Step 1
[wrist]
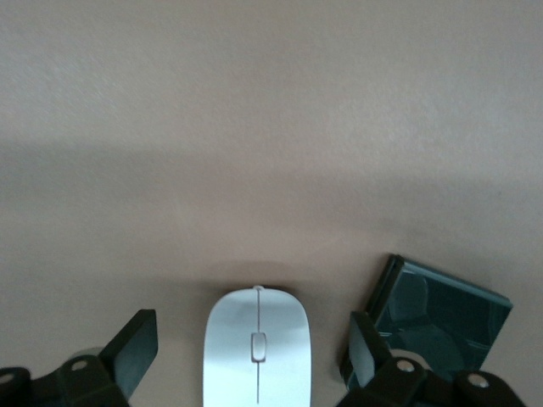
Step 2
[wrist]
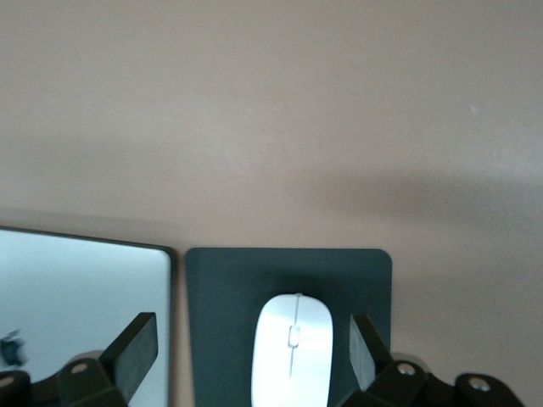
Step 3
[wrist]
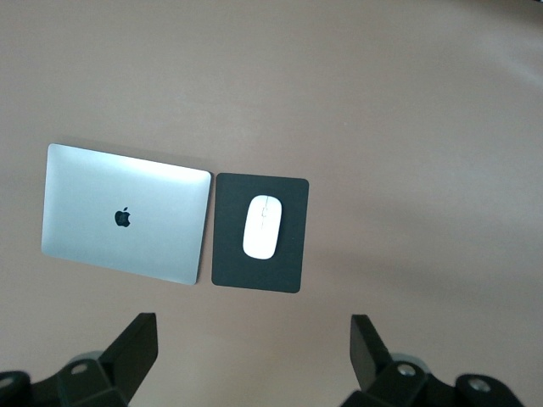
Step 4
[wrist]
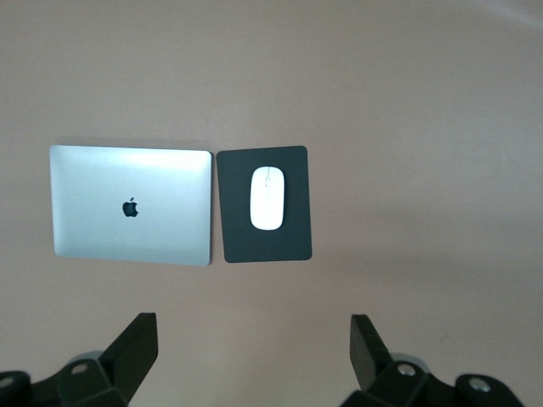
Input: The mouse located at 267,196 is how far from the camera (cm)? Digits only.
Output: 57.6
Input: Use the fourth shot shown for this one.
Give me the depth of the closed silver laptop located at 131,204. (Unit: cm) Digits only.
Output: 60.3
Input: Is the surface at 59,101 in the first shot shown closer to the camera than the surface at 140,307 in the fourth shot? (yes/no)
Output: yes
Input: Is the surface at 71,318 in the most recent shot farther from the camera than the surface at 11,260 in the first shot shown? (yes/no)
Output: yes
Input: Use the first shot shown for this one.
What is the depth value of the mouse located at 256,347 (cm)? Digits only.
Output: 16.8
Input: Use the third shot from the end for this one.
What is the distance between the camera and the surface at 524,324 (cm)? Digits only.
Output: 23.4
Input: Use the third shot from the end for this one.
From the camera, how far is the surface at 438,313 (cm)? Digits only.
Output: 24.3
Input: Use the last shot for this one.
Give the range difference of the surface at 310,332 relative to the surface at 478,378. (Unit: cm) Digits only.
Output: 52.8
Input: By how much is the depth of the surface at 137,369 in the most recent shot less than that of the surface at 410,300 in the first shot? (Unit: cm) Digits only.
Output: 5.3
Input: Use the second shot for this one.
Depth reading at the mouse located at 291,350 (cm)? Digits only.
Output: 24.1
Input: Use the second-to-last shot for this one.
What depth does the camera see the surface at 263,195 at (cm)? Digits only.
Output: 57.3
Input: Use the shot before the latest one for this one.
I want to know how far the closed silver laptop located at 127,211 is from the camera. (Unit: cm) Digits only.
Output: 59.0
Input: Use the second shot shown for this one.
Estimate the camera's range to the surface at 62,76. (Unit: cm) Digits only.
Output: 26.6
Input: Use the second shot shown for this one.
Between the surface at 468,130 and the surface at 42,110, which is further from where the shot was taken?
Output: surface at 42,110
